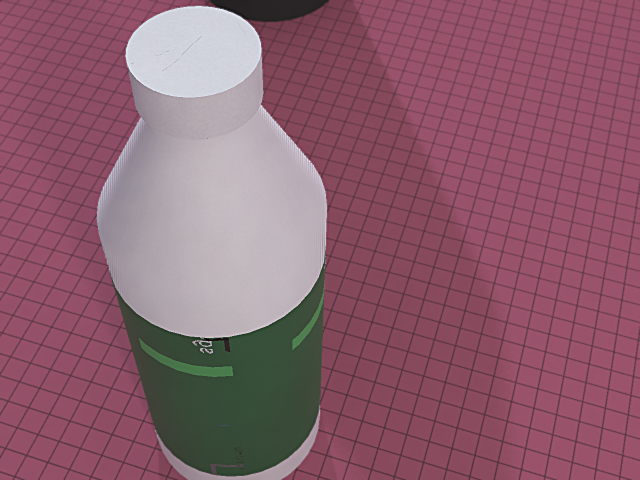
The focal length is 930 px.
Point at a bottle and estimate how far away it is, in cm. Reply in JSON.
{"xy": [217, 253], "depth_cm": 22.5}
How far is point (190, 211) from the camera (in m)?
0.220
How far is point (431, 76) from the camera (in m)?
0.462
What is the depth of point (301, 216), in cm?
23.6
